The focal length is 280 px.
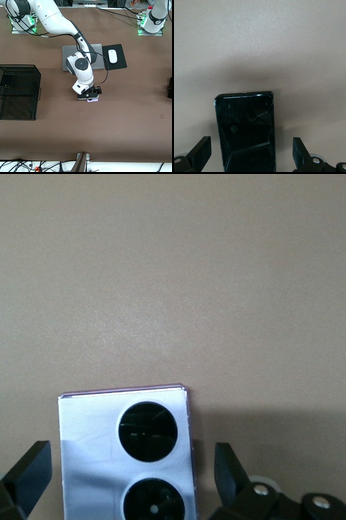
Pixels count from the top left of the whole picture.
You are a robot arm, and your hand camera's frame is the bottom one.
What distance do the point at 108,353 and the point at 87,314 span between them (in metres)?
0.030

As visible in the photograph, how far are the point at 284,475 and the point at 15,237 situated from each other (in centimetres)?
23.2

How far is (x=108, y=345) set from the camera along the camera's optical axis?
17.5cm

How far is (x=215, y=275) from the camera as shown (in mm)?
175

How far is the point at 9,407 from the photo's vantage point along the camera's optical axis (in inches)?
6.94

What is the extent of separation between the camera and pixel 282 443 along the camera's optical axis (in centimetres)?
16.2

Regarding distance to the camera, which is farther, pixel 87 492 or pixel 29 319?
pixel 29 319

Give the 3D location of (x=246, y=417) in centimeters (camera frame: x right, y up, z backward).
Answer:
(4.3, -4.1, -16.5)

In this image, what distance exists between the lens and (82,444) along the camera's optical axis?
145 millimetres

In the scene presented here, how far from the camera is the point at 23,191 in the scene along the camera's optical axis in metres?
0.192

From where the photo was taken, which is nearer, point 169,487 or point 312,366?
point 169,487

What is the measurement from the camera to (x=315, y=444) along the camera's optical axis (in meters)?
0.161

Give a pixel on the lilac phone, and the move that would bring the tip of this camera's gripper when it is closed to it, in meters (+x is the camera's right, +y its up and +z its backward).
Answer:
(127,456), offset (-0.002, 0.004, 0.019)

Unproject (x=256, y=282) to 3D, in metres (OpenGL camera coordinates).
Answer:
(0.050, 0.039, -0.173)

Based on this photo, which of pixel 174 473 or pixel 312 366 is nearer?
pixel 174 473

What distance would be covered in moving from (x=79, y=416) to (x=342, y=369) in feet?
0.489

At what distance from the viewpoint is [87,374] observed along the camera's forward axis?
0.175m

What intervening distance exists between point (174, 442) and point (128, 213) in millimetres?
147
